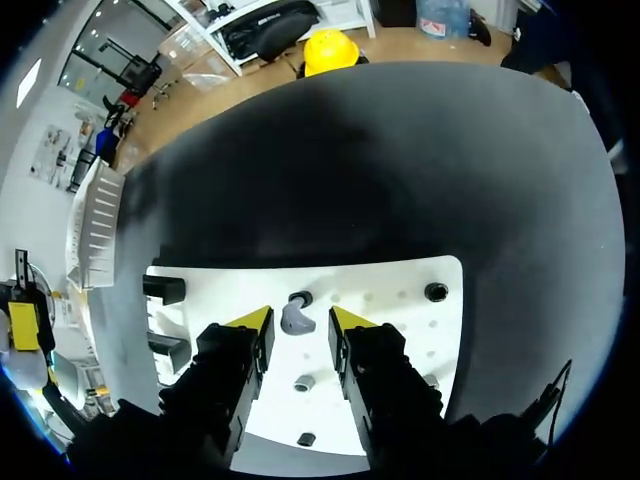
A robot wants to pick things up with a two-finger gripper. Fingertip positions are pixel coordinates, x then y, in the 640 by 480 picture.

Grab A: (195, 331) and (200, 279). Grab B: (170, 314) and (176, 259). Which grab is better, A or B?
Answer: B

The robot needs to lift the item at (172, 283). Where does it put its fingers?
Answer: [[168, 309], [169, 265]]

